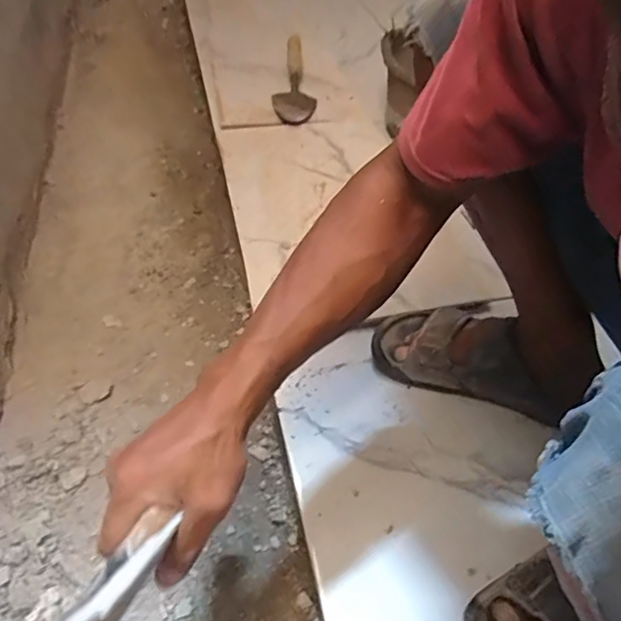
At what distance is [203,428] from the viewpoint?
1.078ft

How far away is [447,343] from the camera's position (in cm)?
60.9

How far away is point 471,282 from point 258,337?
0.518 m

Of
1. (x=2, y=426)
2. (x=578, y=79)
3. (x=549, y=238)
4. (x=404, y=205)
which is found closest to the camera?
(x=578, y=79)

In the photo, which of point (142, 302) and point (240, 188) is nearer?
point (142, 302)

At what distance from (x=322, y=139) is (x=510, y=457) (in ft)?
2.198

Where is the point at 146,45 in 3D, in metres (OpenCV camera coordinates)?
(-0.427, -0.688, 1.388)

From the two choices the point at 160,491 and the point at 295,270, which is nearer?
the point at 160,491

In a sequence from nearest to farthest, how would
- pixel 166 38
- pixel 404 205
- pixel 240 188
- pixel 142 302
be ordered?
pixel 404 205 < pixel 142 302 < pixel 240 188 < pixel 166 38

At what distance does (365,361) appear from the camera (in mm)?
659

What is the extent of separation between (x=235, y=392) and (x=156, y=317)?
0.423 meters

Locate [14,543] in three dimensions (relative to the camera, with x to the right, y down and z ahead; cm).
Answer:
(-28.0, 22.0, 50.5)

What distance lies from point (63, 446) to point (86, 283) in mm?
264

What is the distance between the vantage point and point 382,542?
51.1cm

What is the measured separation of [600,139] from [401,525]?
1.284 feet

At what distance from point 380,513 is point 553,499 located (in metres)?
0.362

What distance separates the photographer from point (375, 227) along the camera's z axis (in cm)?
39.2

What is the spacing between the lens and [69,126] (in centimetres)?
103.5

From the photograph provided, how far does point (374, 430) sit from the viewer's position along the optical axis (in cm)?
59.4

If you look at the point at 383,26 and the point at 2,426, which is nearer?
the point at 2,426

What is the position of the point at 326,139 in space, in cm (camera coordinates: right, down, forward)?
(3.0, -32.2, 100.4)

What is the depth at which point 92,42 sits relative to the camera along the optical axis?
1.363 metres

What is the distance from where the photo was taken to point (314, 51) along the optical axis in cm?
137.9
